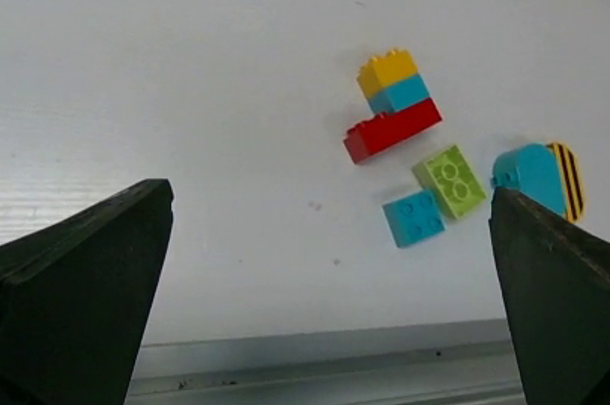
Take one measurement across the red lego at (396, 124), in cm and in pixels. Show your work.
Real size ≈ 6.9 cm
Edge pixels: (347, 149), (434, 105)
Size in the image = sqrt((434 - 347)^2 + (149 - 105)^2) = 97 px
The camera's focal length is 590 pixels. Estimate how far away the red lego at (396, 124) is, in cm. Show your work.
Distance from the camera = focal length * real size / size in the image = 590 * 6.9 / 97 = 42.0 cm
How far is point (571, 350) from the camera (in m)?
0.095
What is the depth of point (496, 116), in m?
0.473
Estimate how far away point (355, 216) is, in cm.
41.1
